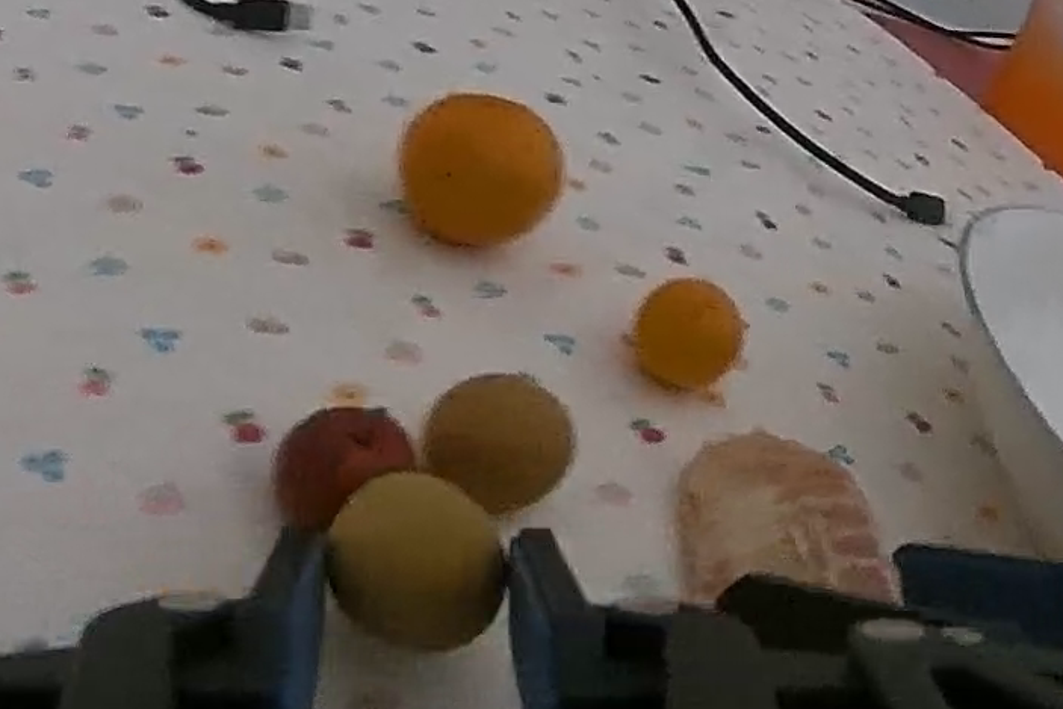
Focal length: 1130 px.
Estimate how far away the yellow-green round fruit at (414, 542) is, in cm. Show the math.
Real size ≈ 2.5 cm
Opposite edges: (414, 473), (414, 649)
Size in pixels = 649 − 473 = 176 px
Distance from the camera = focal length × real size / size in pixels = 1130 × 2.5 / 176 = 16.1 cm
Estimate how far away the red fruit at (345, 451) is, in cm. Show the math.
Real size ≈ 2.3 cm
Opposite edges: (276, 499), (392, 420)
Size in pixels = √((392 − 276)² + (499 − 420)²) = 140 px
Distance from the camera = focal length × real size / size in pixels = 1130 × 2.3 / 140 = 18.6 cm
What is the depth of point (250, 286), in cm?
23.7
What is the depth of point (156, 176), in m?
0.259
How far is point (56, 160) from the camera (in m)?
0.252
